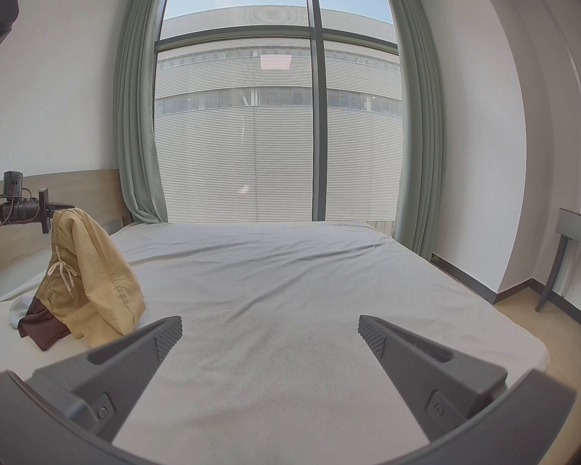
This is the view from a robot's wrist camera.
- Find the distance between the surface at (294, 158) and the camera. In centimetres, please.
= 150.4
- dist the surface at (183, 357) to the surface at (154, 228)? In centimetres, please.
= 121.0
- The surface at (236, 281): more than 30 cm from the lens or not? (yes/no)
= yes
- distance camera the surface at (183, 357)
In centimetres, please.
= 34.7
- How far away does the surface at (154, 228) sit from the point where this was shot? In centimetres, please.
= 121.6
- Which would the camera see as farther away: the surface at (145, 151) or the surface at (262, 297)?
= surface at (145, 151)
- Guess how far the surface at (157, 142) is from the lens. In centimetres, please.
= 126.8
